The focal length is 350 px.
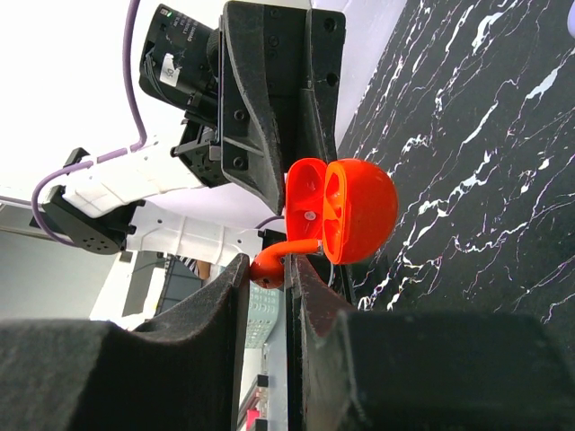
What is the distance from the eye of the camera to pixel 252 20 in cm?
19.2

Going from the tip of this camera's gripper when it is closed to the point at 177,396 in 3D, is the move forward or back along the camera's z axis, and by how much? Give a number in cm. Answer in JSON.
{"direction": "back", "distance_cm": 10.2}

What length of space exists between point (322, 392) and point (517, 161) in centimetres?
31.0

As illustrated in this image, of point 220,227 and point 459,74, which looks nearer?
point 459,74

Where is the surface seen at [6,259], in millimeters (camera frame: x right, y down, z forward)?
(-2605, 380, 3234)

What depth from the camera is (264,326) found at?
973 mm

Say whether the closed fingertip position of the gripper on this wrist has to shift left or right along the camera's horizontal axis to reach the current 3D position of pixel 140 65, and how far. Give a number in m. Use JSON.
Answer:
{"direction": "left", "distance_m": 0.109}

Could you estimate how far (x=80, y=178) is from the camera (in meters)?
0.388

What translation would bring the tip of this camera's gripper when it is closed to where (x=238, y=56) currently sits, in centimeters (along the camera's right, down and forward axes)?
(-1.9, -10.5, 4.2)

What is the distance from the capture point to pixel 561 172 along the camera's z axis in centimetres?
24.8

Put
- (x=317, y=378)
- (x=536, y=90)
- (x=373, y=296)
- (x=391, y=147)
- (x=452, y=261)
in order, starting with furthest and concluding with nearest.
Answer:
(x=391, y=147), (x=373, y=296), (x=452, y=261), (x=536, y=90), (x=317, y=378)

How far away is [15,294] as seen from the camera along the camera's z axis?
3.111 meters

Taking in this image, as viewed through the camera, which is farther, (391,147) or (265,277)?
(391,147)

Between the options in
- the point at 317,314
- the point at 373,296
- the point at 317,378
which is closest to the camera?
the point at 317,378

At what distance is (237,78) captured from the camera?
191 millimetres

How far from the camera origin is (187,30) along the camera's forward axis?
271 mm

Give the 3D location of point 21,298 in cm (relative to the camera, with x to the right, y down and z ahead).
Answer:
(-238.0, 71.1, 311.4)

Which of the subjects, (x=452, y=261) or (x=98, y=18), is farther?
(x=98, y=18)

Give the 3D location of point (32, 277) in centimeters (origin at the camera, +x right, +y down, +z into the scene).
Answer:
(-236.5, 54.7, 323.7)

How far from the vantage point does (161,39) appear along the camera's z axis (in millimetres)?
267

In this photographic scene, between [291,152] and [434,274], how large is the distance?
0.218m

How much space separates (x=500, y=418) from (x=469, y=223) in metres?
0.334

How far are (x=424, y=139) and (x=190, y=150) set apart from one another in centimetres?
27.9

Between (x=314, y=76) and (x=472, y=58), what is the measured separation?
268 mm

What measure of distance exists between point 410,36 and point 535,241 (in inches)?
15.73

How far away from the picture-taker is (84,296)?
10.929 feet

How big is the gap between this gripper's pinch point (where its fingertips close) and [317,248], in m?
0.021
